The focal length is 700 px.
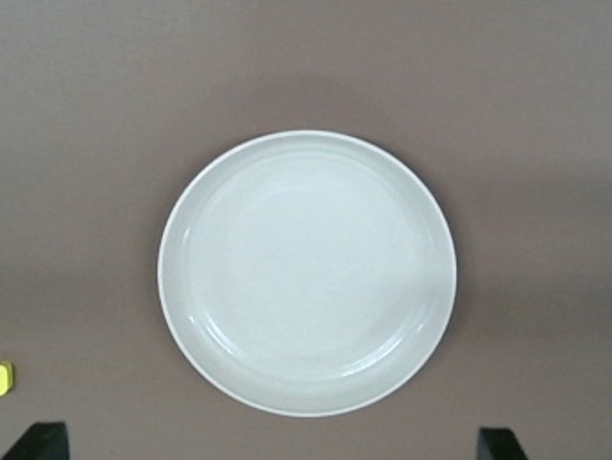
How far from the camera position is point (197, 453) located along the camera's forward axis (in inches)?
20.72

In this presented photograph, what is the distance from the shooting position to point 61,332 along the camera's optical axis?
0.51 metres

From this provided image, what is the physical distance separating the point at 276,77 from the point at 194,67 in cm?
5.5

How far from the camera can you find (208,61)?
45.8 cm

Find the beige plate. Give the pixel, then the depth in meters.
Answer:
(308, 274), 0.486 meters

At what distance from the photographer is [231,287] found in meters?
0.49

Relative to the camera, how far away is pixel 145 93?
0.47 meters

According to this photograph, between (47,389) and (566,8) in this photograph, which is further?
(47,389)

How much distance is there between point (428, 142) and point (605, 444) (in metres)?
0.26

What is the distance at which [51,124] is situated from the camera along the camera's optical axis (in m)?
0.47

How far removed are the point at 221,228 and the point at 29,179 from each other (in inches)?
5.41

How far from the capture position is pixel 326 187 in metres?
0.47

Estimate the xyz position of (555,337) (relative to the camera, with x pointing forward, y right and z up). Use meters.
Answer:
(0.491, 0.177, -0.076)

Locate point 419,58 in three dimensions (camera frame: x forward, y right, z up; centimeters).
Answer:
(45.0, 7.5, 11.4)

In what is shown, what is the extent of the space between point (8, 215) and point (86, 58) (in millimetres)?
125

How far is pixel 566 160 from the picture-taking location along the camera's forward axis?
18.17 inches

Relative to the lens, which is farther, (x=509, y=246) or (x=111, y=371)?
(x=111, y=371)

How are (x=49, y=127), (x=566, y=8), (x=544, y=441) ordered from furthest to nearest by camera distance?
(x=544, y=441)
(x=49, y=127)
(x=566, y=8)
